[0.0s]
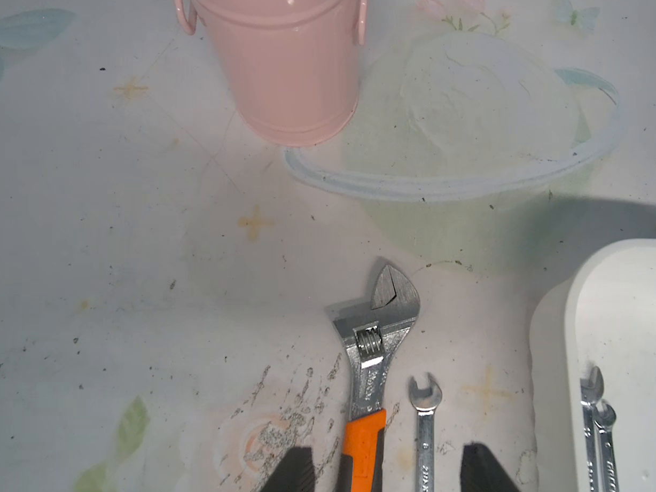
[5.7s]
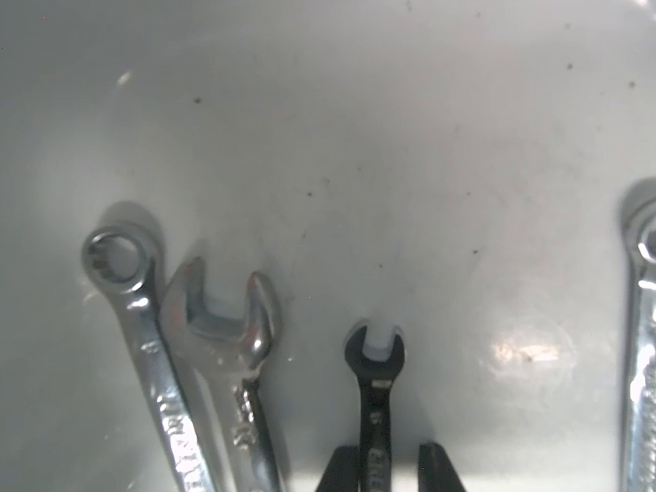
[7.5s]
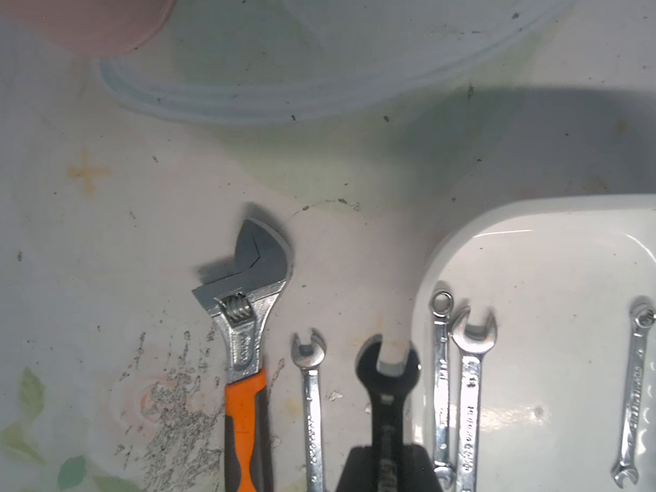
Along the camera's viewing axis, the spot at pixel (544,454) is two hundred six millimetres out.
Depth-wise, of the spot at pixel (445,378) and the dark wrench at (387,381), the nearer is the dark wrench at (387,381).
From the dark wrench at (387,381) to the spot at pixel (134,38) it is two hundred six millimetres.
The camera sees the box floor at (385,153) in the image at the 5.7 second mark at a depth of seventy-four millimetres.
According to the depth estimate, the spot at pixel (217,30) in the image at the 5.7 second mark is seventy-four millimetres from the camera.
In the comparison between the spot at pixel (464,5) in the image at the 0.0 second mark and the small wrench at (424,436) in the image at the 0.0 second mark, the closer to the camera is the small wrench at (424,436) in the image at the 0.0 second mark.
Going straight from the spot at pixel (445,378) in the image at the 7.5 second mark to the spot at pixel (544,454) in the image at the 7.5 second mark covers eighty-one millimetres.
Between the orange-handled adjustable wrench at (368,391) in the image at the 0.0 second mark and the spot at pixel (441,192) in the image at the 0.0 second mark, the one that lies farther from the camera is the spot at pixel (441,192) in the image at the 0.0 second mark.
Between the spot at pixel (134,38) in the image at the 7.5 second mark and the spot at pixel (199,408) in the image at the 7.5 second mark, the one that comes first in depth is the spot at pixel (134,38) in the image at the 7.5 second mark.
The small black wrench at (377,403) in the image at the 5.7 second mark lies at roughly eighty-six millimetres from the camera.
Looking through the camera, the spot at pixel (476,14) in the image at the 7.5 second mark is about one hundred seventy-nine millimetres away.
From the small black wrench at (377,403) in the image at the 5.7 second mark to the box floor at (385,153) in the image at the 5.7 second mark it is fifty-five millimetres.
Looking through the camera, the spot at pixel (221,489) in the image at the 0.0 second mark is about two hundred seventeen millimetres away.
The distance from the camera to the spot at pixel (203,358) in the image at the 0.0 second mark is two hundred thirty-eight millimetres.
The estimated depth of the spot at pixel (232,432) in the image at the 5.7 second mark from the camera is ninety-six millimetres.
